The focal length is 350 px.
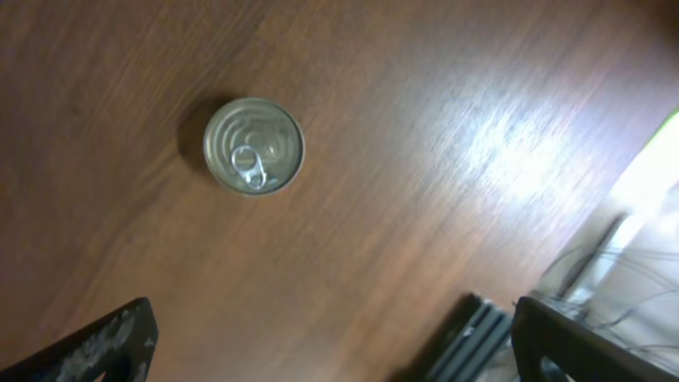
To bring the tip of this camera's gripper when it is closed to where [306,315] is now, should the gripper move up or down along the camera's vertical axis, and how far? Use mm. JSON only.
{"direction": "down", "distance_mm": 91}

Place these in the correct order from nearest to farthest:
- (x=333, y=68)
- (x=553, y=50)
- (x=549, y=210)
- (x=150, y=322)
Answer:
(x=150, y=322) < (x=333, y=68) < (x=553, y=50) < (x=549, y=210)

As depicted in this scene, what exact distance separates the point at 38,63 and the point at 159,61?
8.6cm

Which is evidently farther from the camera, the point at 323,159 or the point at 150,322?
the point at 323,159

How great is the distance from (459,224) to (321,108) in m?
0.18

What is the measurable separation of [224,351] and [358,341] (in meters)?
0.14

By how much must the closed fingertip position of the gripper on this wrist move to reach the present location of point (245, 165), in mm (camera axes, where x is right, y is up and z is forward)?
(-71, 54, 174)

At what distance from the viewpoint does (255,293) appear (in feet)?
1.08

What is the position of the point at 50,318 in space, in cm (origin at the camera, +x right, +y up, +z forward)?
(-25.6, -11.5, 30.5)

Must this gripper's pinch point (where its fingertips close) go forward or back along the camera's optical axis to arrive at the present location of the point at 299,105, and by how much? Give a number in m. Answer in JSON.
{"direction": "forward", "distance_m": 0.200}

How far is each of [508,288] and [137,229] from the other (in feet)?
1.24

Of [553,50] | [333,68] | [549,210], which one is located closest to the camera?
[333,68]

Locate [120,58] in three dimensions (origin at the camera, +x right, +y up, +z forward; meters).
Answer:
(-0.168, 0.102, 0.265)

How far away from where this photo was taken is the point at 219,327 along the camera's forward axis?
333 mm

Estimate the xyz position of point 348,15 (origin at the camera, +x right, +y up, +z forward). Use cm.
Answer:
(1.0, 14.4, 28.3)

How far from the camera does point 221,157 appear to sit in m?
0.27

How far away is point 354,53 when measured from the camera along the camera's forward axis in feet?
0.95

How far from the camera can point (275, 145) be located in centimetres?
27.0

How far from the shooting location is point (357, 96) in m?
0.30

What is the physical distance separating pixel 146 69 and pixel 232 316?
0.23 meters

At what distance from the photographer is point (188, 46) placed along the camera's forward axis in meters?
0.27

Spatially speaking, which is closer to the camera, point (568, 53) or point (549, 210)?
point (568, 53)

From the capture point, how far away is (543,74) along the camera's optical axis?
32.2cm

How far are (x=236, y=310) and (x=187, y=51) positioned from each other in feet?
0.77

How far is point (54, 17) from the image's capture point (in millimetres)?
252

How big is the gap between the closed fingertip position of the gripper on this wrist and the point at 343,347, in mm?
296
